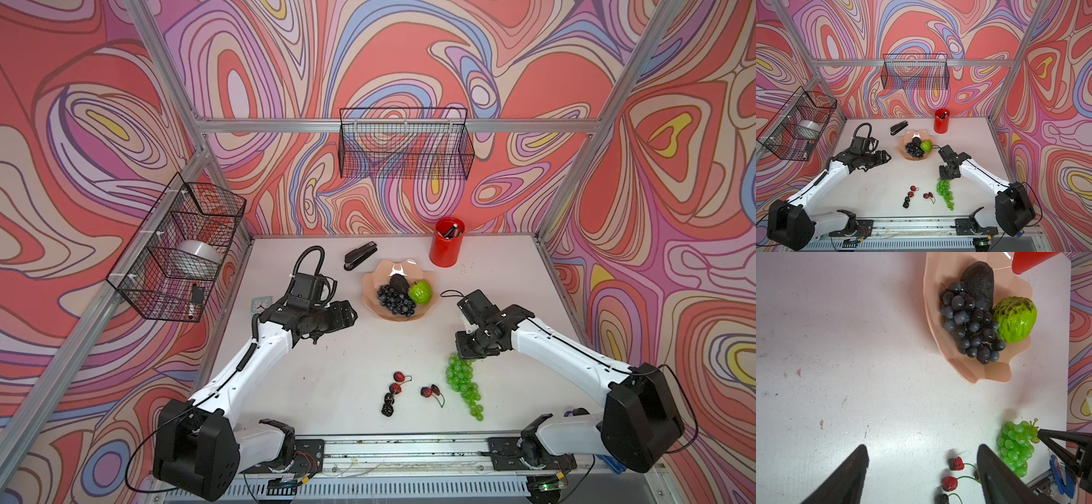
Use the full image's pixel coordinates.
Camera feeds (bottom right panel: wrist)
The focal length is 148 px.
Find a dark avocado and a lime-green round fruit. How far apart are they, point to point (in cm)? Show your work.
Dark avocado: at (979, 282), depth ≈ 23.5 cm
Lime-green round fruit: at (1014, 319), depth ≈ 23.7 cm
Difference across the image ≈ 8.0 cm
Depth difference = 23.7 - 23.5 = 0.2 cm
Distance = √(difference across the image² + depth difference²) = √(8.0² + 0.2²) = 8.0 cm
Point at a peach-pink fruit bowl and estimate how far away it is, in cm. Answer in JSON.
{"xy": [995, 377], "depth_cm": 25.7}
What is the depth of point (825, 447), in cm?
18.7
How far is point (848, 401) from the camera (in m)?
0.198
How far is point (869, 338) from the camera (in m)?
0.209
